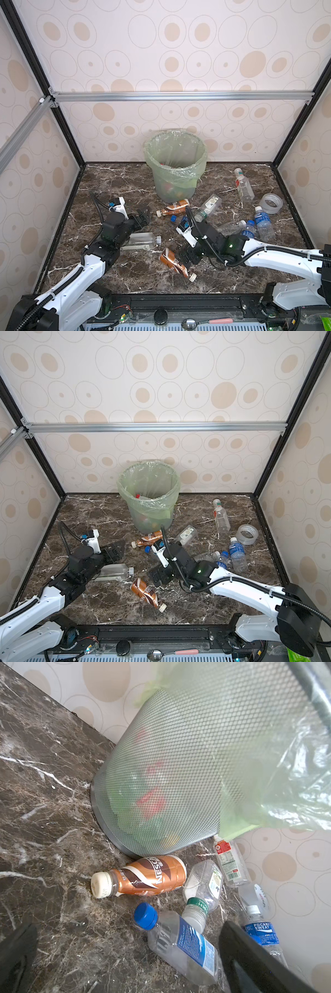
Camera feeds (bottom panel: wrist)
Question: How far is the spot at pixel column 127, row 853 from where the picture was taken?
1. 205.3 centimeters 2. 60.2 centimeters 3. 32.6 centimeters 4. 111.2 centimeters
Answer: 3.

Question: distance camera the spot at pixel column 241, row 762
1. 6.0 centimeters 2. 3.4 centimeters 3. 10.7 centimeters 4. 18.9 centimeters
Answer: 4.

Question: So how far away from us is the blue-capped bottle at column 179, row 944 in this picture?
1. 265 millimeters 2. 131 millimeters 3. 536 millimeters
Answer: 1.

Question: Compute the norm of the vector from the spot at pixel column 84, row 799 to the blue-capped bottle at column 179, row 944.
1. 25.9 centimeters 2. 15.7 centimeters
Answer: 1.

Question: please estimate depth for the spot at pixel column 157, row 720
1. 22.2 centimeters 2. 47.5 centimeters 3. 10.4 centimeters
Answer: 1.

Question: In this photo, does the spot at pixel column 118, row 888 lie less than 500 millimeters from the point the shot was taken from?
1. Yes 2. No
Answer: 1.

